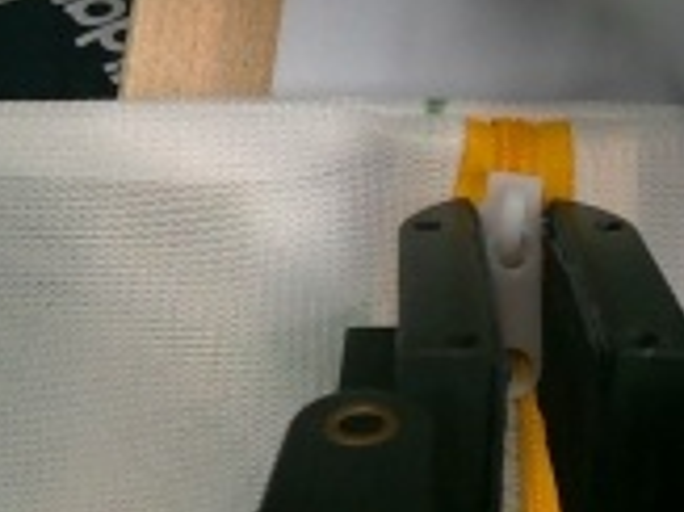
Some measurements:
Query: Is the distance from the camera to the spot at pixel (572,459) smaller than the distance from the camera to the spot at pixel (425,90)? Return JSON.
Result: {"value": true}
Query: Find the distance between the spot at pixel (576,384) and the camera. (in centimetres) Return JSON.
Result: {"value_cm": 7.1}
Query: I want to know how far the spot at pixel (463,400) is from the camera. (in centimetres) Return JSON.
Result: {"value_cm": 6.3}
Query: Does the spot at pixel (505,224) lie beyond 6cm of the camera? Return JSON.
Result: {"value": true}
